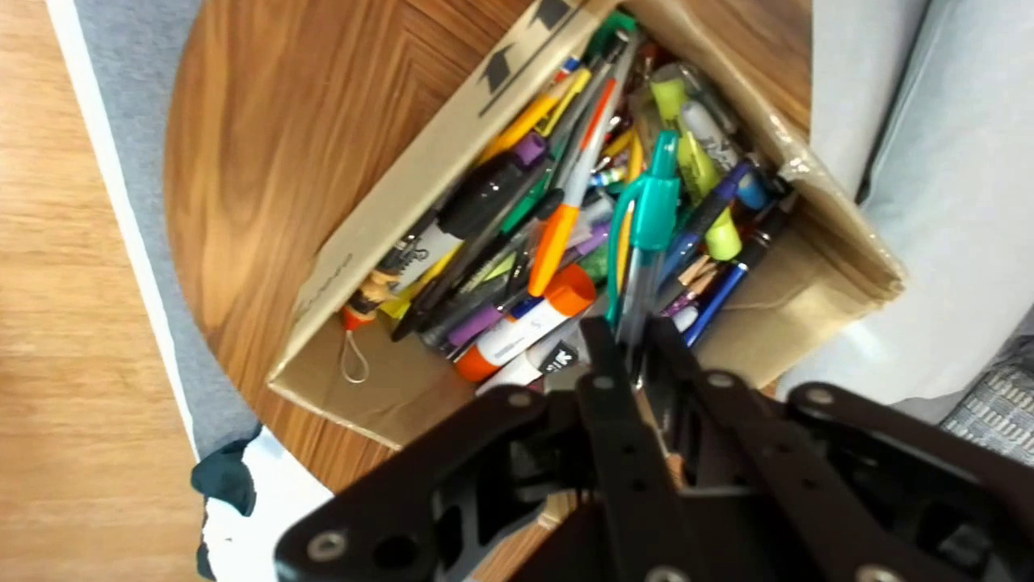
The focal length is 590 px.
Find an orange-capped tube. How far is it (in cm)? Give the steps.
Location: (518, 335)
Edges: (465, 379), (589, 276)
Span in the image = sqrt((589 - 465)^2 + (379 - 276)^2) = 161 px
Actual span: about 10.7 cm
Depth = focal length * actual span / span in the image = 590 * 10.7 / 161 = 39.2 cm
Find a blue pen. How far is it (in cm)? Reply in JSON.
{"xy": [718, 302], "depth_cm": 33.4}
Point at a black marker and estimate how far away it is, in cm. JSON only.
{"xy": [485, 193], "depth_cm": 28.5}
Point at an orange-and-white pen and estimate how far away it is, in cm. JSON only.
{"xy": [556, 242], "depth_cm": 32.2}
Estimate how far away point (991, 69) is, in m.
0.579
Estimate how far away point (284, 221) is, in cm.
34.0
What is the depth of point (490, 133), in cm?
22.0
